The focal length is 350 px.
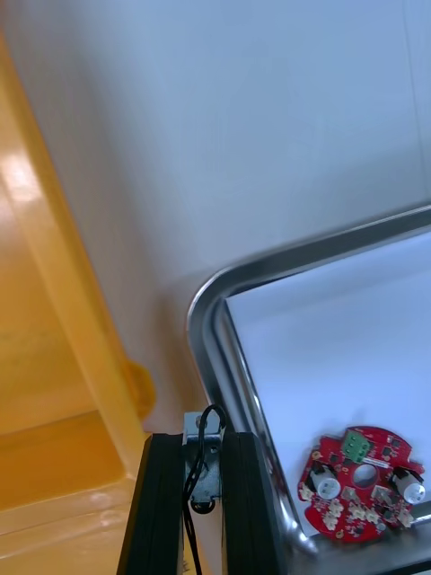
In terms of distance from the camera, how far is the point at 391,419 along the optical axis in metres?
0.250

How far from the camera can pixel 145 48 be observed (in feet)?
0.622

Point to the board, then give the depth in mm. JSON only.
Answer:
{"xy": [361, 482], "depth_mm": 258}

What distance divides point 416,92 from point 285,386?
0.196m

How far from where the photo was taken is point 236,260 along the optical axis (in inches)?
8.69

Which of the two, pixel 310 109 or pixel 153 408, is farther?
pixel 153 408

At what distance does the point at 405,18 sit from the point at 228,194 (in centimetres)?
13.3

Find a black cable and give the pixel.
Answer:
[199, 468]

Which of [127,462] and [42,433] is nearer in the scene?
[127,462]

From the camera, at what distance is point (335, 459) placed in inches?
9.81

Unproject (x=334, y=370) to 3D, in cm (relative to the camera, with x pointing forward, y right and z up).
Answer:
(23.9, 8.7, -6.2)

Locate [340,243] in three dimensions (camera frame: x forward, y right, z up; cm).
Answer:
(18.7, 7.1, 1.9)

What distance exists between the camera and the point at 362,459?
244 millimetres

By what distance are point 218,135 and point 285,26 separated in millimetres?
66

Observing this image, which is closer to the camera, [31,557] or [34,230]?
[34,230]

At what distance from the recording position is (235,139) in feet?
0.664

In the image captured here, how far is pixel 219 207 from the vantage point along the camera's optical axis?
0.212 metres

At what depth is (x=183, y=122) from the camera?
19.9 cm

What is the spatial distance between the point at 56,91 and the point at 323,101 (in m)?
0.150
